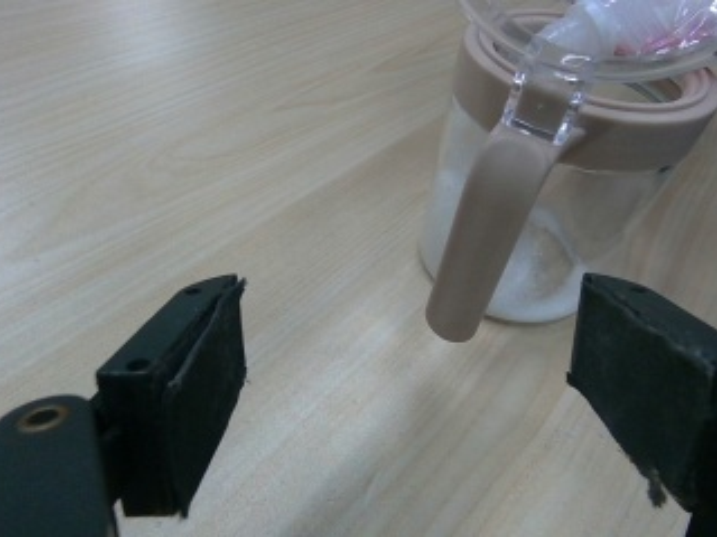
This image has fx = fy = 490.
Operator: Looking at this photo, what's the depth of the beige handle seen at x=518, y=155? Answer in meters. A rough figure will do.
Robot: Depth: 0.12 meters.
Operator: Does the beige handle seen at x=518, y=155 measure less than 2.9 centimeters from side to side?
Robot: yes
